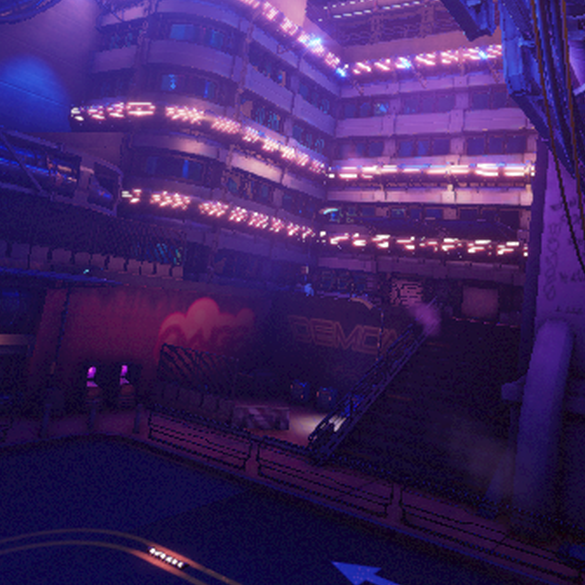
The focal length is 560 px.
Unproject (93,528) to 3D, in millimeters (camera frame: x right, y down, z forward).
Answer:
(-4614, 5573, 15354)

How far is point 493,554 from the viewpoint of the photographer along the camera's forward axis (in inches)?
573

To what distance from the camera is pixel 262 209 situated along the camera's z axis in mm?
34400

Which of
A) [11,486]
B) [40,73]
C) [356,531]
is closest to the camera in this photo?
[356,531]

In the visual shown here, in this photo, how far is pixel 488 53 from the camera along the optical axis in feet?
104

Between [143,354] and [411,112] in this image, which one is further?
[411,112]

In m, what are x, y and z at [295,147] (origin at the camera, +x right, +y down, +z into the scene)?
(0.35, -9.43, 35.26)

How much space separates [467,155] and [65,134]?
73.9 feet

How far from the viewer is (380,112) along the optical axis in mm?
37849

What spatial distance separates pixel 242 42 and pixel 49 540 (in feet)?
86.7

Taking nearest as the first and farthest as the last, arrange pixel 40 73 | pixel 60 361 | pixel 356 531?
pixel 356 531
pixel 60 361
pixel 40 73

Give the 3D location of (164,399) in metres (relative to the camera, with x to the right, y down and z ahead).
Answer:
(-5.65, 4.77, 28.24)

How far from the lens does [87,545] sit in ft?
47.3

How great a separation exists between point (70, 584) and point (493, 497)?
38.6 feet

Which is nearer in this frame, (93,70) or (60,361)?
(60,361)

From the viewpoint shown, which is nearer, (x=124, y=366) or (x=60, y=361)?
(x=60, y=361)

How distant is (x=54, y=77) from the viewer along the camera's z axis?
33261 millimetres

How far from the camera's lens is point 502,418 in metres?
21.1

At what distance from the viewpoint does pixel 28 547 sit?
14.2 m

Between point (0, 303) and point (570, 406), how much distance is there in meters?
21.2

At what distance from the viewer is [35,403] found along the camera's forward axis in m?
24.9

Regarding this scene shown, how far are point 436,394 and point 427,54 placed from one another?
2299 centimetres

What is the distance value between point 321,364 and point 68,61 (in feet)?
75.3
